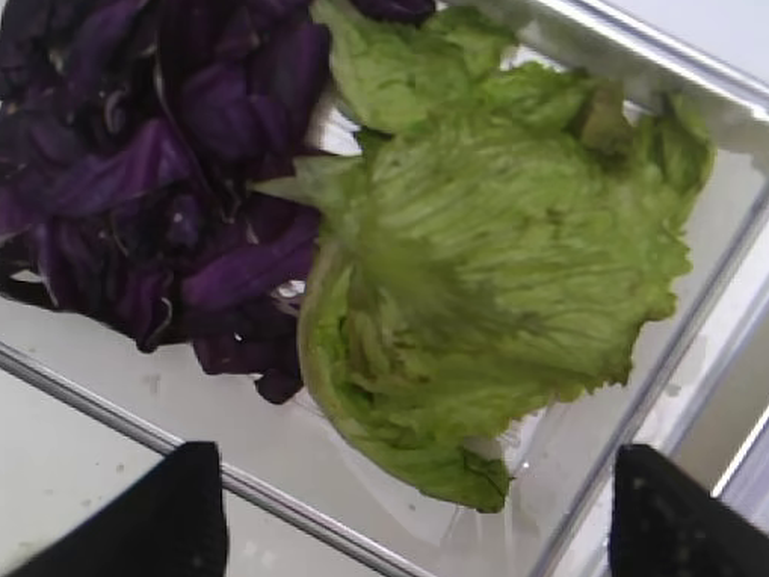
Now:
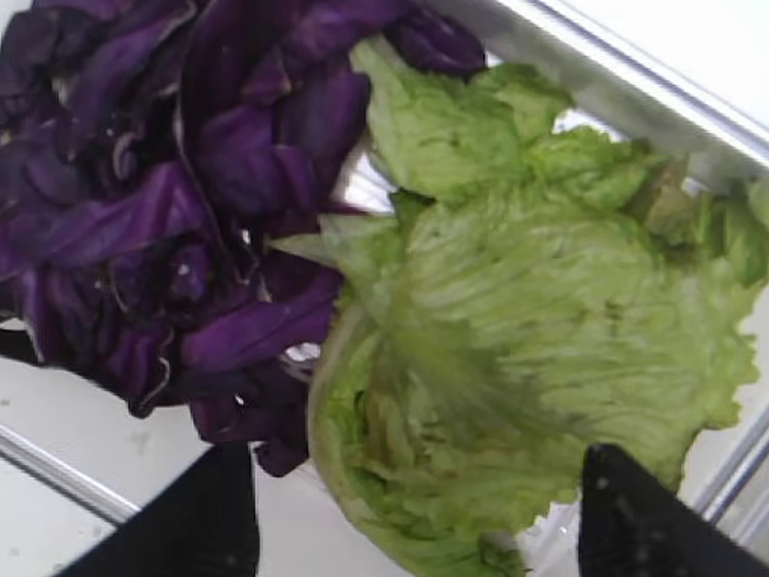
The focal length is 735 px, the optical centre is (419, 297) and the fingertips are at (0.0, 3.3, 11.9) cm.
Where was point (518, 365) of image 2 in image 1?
[474, 272]
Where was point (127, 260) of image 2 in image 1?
[126, 209]
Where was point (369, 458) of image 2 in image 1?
[352, 371]
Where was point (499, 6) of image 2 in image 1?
out of view
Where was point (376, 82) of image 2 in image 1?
[335, 32]
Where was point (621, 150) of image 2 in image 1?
[562, 78]
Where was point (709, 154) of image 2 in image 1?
[646, 78]
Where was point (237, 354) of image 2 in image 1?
[232, 292]
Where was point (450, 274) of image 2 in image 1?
[410, 197]
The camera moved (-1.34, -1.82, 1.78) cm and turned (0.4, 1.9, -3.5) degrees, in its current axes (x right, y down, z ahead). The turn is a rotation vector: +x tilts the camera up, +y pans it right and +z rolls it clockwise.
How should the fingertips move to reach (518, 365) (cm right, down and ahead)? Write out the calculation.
Match in image 1: (474, 272)
Lens distortion: small
Corrected for the turn = (474, 272) rotated by (-0.4, -1.9, 3.5) degrees = (451, 280)
Shift in y = 280 - 365 = -85 px
Pixels from centre = 280 - 297 = -17 px
Depth = (focal length * move down - pixels from centre * move ahead) / shift = (735 * (-1.82) - (-17) * 1.78) / (-85) = (-1337.7 - (-30.26)) / (-85) = -1307.44 / (-85) = 15.4 cm
Right of the camera = (x - centre x) * depth / focal length = (518 - 419) * 15.4 / 735 = 2.1 cm
Down from the camera = (y - centre y) * depth / focal length = (365 - 297) * 15.4 / 735 = 1.4 cm
Offset = (right, down, depth) - fingertips = (2.1, 1.4, 15.4) - (0.0, 3.3, 11.9) = (2.1, -1.9, 3.5) cm
Between the fingers? no
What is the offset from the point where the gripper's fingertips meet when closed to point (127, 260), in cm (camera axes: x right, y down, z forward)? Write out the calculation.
Match in image 1: (126, 209)
Lens distortion: small
Corrected for the turn = (126, 209) rotated by (-0.4, -1.9, 3.5) degrees = (104, 194)
Shift in y = 194 - 260 = -66 px
Pixels from centre = 194 - 297 = -103 px
Depth = (focal length * move down - pixels from centre * move ahead) / shift = (735 * (-1.82) - (-103) * 1.78) / (-66) = (-1337.7 - (-183.34)) / (-66) = -1154.36 / (-66) = 17.5 cm
Right of the camera = (x - centre x) * depth / focal length = (127 - 419) * 17.5 / 735 = -7.0 cm
Down from the camera = (y - centre y) * depth / focal length = (260 - 297) * 17.5 / 735 = -0.9 cm
Offset = (right, down, depth) - fingertips = (-7.0, -0.9, 17.5) - (0.0, 3.3, 11.9) = (-7.0, -4.2, 5.6) cm
Between the fingers? no
